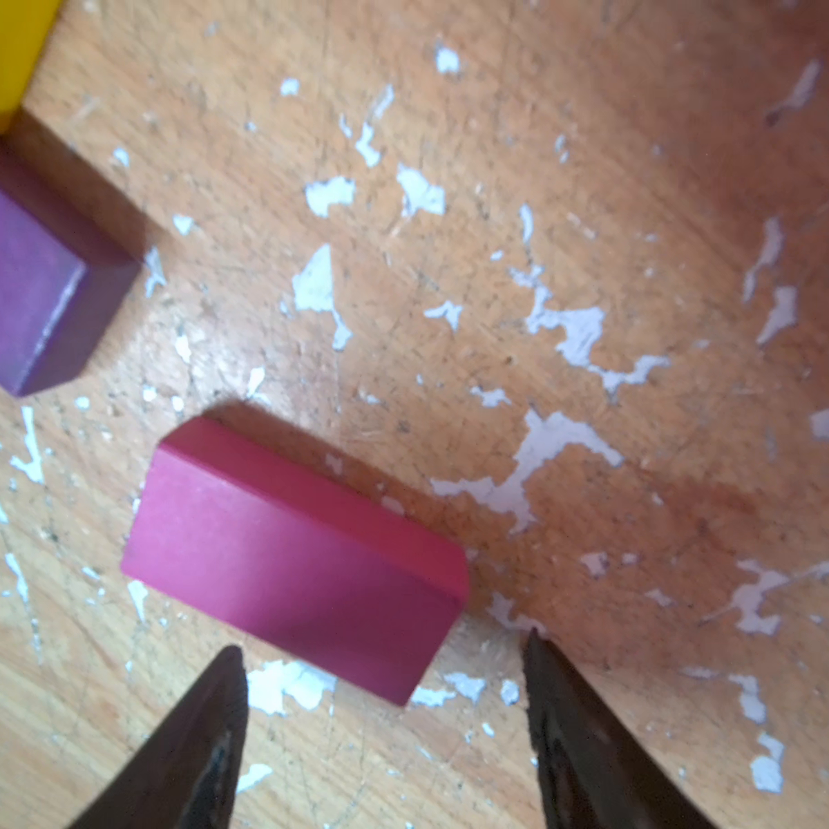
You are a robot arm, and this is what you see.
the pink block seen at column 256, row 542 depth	0.084 m
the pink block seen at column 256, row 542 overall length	0.060 m
